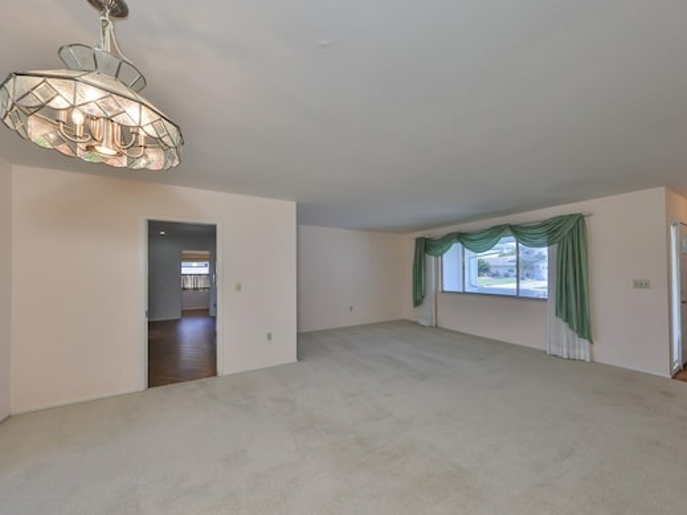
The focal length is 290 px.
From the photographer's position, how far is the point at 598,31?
4.09ft

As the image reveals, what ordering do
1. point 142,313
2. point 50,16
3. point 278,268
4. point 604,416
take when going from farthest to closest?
point 278,268 > point 142,313 > point 604,416 > point 50,16

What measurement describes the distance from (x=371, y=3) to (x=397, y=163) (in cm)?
166

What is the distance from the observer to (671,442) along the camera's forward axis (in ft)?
7.12

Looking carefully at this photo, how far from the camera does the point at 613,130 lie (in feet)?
6.96

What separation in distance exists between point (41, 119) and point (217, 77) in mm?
768

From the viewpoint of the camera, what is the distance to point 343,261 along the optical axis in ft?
22.1

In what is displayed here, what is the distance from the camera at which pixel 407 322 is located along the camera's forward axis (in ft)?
23.1

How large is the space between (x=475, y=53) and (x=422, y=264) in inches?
222

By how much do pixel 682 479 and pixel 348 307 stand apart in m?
5.35

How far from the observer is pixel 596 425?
2.41 m

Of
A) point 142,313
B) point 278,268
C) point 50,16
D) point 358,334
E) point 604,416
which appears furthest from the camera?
point 358,334

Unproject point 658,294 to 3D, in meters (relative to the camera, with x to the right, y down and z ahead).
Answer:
(3.81, 0.46, 3.54)

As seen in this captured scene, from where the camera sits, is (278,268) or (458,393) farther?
(278,268)

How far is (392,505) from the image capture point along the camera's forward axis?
5.21ft

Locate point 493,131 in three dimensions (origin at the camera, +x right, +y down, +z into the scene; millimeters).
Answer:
(1069, -895, 2114)

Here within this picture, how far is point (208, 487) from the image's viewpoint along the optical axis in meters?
1.70

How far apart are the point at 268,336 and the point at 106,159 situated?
3.00 meters

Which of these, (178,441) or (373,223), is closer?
(178,441)

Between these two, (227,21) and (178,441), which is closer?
(227,21)

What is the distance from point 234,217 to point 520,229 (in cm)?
448

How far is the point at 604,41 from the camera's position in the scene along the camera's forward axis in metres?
1.30

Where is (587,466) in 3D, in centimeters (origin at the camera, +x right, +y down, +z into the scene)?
(163, 140, 191)
